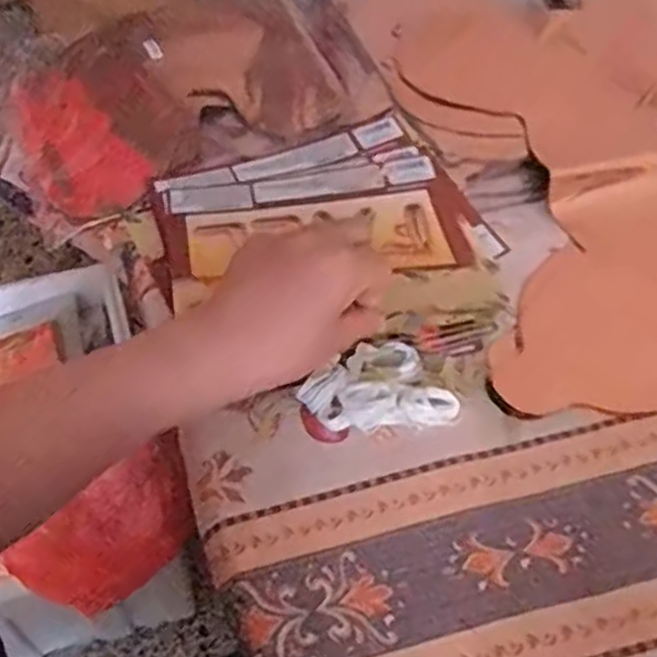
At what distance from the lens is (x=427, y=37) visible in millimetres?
653

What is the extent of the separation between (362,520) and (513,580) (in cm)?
8.7

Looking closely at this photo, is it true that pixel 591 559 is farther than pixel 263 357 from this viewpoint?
Yes

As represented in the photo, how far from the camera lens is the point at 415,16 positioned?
66.4 centimetres

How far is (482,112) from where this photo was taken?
2.044 feet

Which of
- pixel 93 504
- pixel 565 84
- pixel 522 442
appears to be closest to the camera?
pixel 522 442

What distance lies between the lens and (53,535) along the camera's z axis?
0.769m

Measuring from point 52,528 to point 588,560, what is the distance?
1.825 feet

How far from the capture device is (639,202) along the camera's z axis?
58.3cm

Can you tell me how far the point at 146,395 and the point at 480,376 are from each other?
22.9 cm

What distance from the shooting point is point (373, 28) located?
65.5 cm

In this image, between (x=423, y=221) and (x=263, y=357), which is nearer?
(x=263, y=357)

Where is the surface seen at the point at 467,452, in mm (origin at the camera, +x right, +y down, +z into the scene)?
(83, 76, 469)

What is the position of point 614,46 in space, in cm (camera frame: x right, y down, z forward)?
(22.4, -22.4, 64.7)

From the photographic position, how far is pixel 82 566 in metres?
0.787

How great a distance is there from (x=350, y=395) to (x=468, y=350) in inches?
3.51

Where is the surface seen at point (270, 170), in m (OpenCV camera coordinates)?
(-0.044, -0.115, 0.554)

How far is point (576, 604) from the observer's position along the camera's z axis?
42.1 centimetres

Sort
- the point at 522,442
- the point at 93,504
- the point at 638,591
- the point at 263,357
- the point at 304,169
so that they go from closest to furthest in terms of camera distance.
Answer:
the point at 263,357
the point at 638,591
the point at 522,442
the point at 304,169
the point at 93,504

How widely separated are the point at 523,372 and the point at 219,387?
0.715ft

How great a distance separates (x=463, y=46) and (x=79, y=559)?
63.0 cm

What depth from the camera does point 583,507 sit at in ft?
1.487

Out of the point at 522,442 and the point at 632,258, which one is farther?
the point at 632,258
